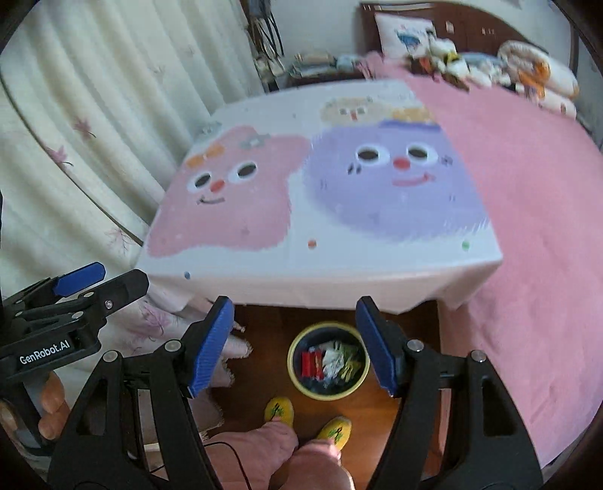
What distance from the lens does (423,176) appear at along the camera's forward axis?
0.352m

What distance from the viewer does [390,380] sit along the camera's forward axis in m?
0.071

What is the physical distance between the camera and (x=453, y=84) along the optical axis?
30.19 inches

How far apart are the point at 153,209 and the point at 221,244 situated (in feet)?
0.892

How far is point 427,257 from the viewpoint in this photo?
28.2cm

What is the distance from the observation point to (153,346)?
1.346 ft

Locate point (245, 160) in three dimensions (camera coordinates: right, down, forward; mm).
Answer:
(-113, -165, 480)

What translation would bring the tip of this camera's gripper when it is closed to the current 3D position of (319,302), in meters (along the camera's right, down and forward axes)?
(0.033, 0.071, 0.233)

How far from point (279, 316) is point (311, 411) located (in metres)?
0.410

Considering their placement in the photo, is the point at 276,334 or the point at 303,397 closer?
the point at 303,397

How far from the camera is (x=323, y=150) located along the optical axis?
1.437 feet

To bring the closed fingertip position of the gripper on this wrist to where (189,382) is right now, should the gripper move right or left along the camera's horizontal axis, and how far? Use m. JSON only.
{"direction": "left", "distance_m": 0.047}

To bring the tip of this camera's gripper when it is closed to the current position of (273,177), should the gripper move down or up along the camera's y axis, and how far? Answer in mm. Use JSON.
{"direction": "up", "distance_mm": 148}

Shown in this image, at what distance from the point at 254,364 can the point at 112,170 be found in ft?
2.690

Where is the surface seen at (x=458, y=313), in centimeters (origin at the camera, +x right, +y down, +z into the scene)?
(34.3, 16.5, 38.6)

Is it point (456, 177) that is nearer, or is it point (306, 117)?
point (456, 177)

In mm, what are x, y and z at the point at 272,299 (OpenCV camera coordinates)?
(-42, 103, 370)

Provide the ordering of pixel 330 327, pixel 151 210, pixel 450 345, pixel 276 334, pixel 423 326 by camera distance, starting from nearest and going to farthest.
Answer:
pixel 450 345
pixel 151 210
pixel 330 327
pixel 423 326
pixel 276 334

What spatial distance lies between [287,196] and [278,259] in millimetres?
118

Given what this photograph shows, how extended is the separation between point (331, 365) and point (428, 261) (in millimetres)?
518

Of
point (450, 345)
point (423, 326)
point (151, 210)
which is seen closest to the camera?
point (450, 345)

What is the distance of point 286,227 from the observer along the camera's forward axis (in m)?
0.359

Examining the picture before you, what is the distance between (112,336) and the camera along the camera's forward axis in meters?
0.317

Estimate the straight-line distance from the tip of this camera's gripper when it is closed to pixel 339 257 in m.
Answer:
0.194

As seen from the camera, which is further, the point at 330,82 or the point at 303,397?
the point at 330,82

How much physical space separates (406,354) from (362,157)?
0.388 metres

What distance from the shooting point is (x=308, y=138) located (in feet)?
1.538
